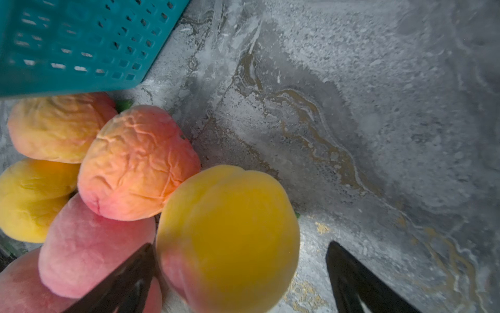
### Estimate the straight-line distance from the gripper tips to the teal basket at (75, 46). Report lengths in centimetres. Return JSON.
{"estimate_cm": 14.7}

